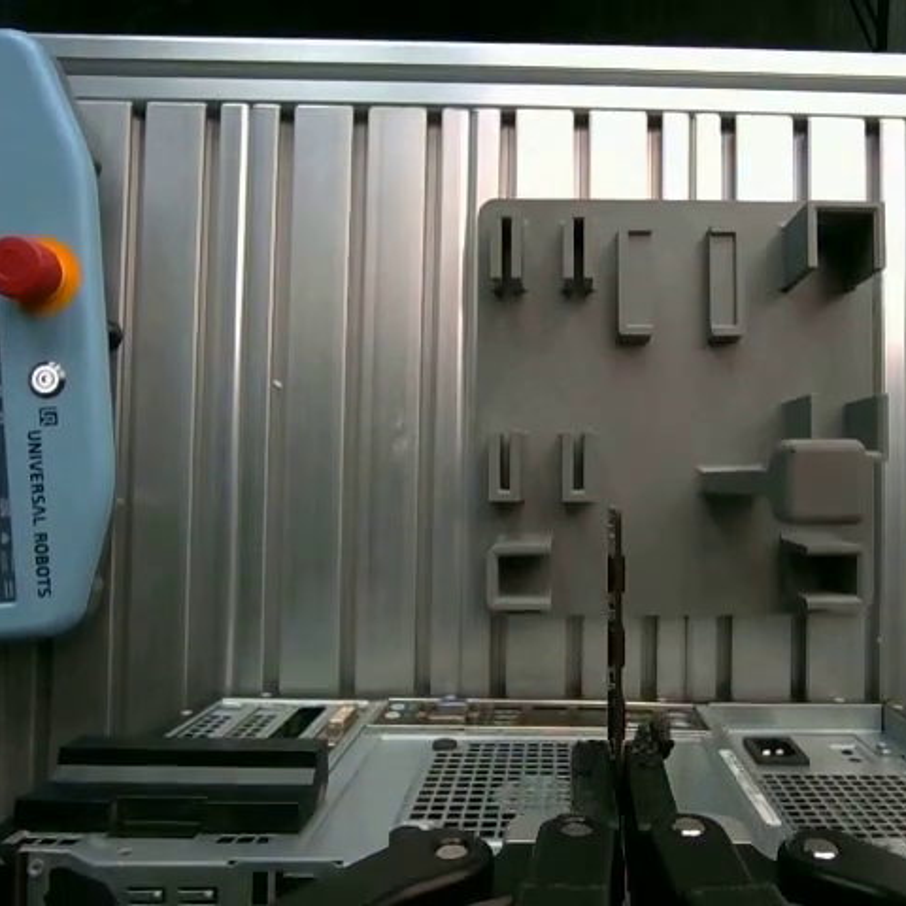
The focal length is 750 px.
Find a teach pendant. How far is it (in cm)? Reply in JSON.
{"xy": [31, 340], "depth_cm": 35.1}
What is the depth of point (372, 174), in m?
0.397
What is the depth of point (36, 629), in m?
0.350
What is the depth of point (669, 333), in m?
0.390
